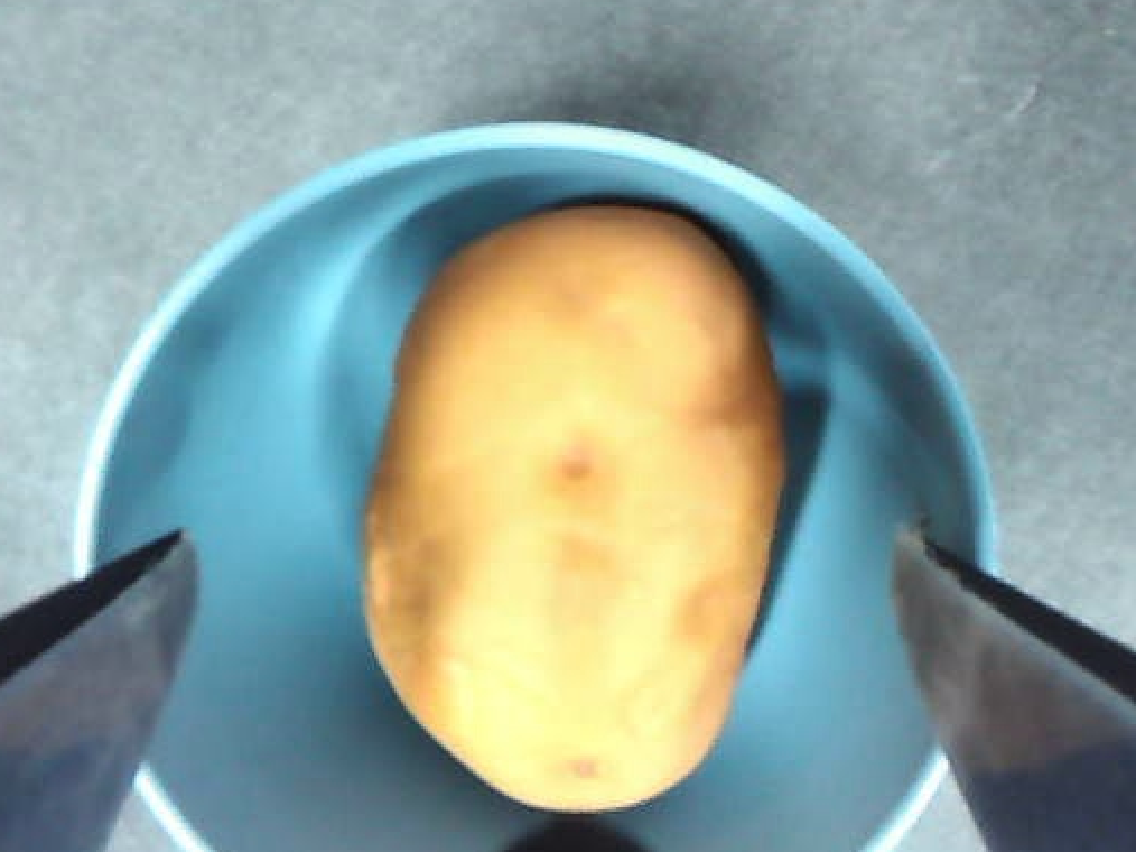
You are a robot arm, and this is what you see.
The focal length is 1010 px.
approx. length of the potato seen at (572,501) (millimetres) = 87
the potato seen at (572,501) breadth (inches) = 2.2
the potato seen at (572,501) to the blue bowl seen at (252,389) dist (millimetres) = 57
